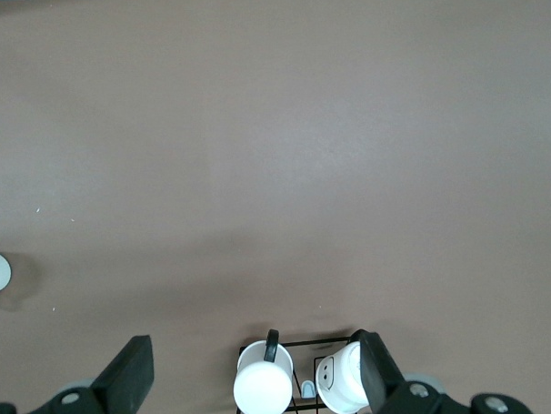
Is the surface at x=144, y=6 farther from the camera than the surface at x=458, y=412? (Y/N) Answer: Y
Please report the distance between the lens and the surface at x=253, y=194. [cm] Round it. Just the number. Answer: 64
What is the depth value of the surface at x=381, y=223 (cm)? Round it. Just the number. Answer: 64
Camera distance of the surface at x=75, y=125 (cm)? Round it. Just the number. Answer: 63
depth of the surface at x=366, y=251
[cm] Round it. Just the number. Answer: 65
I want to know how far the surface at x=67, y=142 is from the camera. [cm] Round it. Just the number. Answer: 63
